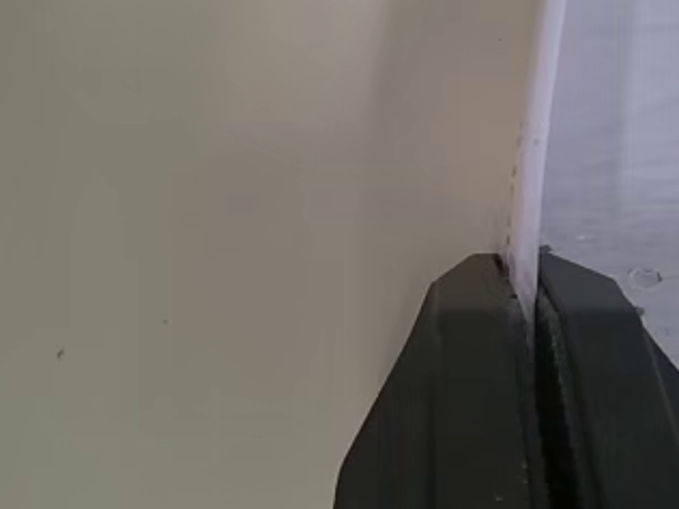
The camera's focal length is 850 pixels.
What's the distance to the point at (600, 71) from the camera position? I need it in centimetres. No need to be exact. 10
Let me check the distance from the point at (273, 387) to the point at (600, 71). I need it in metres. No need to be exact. 0.06
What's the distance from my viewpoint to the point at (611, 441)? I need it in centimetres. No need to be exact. 6
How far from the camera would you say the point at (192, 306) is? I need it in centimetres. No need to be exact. 11
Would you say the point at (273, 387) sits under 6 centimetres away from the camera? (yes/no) no
